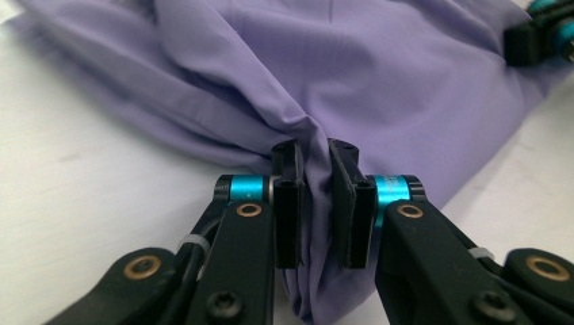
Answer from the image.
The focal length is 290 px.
From the camera's viewpoint, is the lavender cloth @ [318, 203] closer in than the surface at [111, 308]? Answer yes or no. no
So how far is the lavender cloth @ [318, 203] from the surface at [435, 14]? about 0.139 m
Give the depth of the surface at [317, 274] relative to the camera. about 0.084 m
What's the camera depth reading for the surface at [58, 306]? about 0.085 m
How far off is the surface at [102, 213] from whoever took this picture? about 0.099 m
